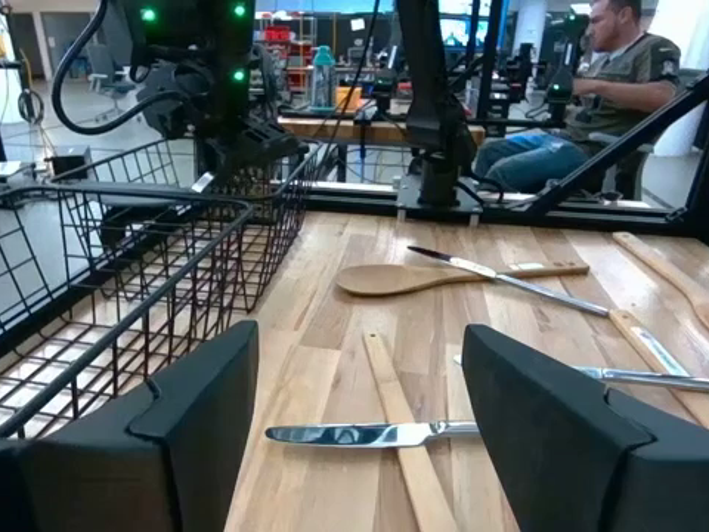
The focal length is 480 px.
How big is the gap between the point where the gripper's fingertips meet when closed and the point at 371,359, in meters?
0.297

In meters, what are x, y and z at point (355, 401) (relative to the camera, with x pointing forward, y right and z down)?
(0.355, 0.000, 0.100)

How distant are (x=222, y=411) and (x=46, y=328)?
43.7cm

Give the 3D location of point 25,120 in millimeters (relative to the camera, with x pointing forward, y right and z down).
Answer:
(3752, -2719, -1206)

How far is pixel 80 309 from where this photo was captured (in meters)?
0.458

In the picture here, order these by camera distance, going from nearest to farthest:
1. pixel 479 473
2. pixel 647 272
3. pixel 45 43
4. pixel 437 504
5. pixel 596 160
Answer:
pixel 437 504 → pixel 479 473 → pixel 647 272 → pixel 596 160 → pixel 45 43

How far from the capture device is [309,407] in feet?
1.135

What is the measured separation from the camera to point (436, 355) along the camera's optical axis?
1.366 ft

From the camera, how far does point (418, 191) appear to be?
76.8 centimetres

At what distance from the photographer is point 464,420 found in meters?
0.342

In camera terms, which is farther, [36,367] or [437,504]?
[36,367]

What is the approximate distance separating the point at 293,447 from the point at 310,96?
6.011 feet

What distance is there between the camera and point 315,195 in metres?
0.794

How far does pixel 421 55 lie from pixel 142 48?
0.377 m

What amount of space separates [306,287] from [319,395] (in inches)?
7.24

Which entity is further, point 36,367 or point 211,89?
point 211,89

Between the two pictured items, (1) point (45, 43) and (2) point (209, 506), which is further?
(1) point (45, 43)

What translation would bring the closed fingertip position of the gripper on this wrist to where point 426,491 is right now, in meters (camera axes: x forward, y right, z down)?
(0.167, 0.039, 0.110)

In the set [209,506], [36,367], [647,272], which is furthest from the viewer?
[647,272]

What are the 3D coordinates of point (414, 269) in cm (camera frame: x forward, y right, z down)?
(56.3, 6.8, 0.4)

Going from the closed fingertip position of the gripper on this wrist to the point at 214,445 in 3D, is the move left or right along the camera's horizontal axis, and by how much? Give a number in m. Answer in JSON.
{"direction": "left", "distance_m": 0.024}

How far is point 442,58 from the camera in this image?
64.4 centimetres

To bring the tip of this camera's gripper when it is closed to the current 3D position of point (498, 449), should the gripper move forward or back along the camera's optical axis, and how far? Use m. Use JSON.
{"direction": "back", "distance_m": 0.018}

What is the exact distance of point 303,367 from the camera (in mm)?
392

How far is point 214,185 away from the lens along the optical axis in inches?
21.01

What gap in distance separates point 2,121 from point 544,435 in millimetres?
4656
